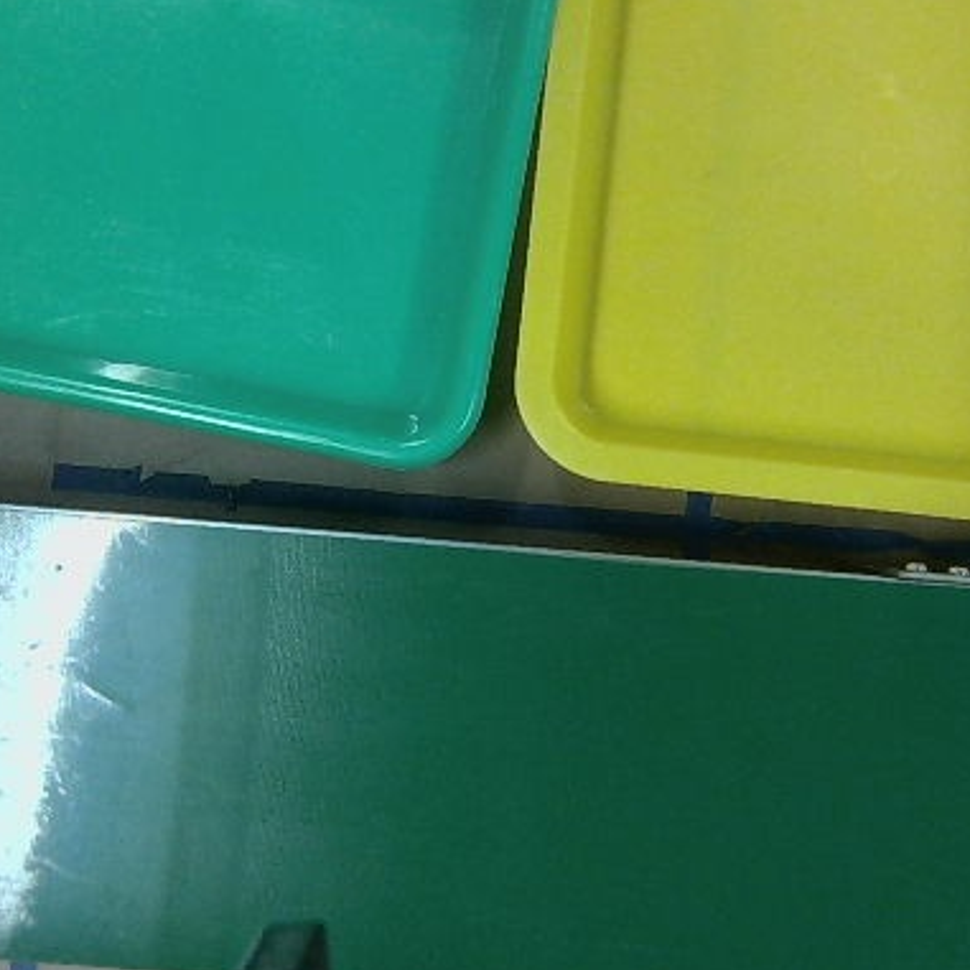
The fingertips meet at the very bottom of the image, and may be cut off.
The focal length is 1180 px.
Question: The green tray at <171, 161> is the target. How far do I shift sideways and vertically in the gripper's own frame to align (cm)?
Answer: left: 17.2; up: 15.9

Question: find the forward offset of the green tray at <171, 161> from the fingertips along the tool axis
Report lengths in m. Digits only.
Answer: 0.307

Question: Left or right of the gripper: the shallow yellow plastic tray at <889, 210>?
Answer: right

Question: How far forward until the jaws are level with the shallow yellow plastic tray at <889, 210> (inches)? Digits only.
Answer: 12.5

